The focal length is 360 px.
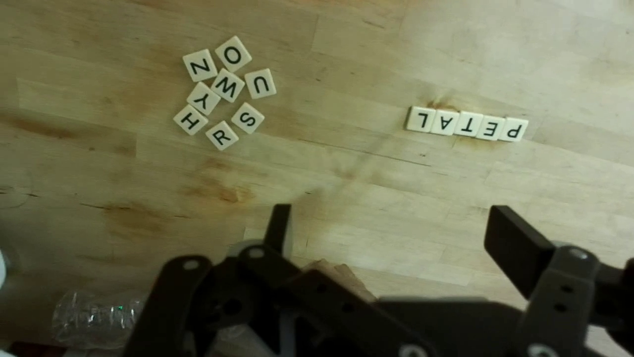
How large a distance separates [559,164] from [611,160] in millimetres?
44

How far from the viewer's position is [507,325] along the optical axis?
0.087 meters

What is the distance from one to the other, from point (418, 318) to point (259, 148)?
222 mm

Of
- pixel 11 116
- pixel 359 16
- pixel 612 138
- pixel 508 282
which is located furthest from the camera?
pixel 508 282

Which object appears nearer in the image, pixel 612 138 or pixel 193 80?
pixel 193 80

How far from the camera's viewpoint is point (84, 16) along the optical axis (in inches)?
9.38

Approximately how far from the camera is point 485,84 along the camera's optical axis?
0.271 meters

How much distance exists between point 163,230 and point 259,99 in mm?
153

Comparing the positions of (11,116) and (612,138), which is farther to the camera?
(612,138)

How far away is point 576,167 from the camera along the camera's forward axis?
31.0 centimetres

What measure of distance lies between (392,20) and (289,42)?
0.072 meters

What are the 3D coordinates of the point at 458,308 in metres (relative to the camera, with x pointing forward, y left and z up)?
(0.093, -0.035, -0.033)

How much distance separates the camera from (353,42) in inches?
9.96

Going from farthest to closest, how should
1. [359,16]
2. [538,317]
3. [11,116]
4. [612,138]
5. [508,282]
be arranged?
[508,282] → [612,138] → [11,116] → [359,16] → [538,317]

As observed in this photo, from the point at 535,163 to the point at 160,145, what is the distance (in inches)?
12.11

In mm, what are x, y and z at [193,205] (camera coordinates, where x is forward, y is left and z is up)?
(314, 109, -22)

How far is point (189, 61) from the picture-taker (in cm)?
25.1

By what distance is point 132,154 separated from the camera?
0.288 metres

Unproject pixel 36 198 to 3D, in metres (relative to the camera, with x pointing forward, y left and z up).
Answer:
(0.305, 0.237, -0.015)

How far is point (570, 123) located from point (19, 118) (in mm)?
423

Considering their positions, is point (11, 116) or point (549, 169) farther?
point (549, 169)

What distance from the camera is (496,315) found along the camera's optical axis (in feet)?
0.295

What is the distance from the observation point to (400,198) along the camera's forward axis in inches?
12.55
